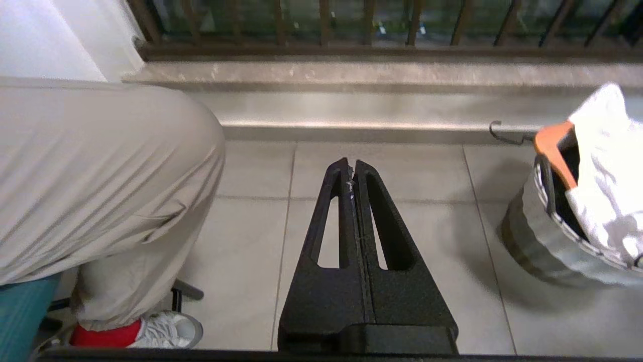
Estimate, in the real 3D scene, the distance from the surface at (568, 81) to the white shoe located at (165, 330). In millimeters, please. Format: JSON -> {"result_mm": 1199}
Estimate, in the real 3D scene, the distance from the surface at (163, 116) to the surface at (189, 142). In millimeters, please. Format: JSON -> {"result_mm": 39}
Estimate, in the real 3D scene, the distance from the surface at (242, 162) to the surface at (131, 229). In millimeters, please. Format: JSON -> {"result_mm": 773}
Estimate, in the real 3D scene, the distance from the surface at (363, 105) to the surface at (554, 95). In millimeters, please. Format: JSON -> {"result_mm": 550}
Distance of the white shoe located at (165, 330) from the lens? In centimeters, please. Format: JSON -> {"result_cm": 64.0}
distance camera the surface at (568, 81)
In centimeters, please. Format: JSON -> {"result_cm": 92.5}
